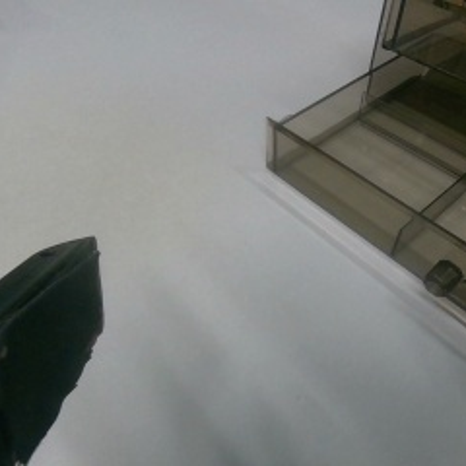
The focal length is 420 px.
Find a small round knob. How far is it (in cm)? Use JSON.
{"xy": [443, 276], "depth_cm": 15.2}
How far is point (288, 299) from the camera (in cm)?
16.5
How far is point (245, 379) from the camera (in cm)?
14.4
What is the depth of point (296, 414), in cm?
13.6
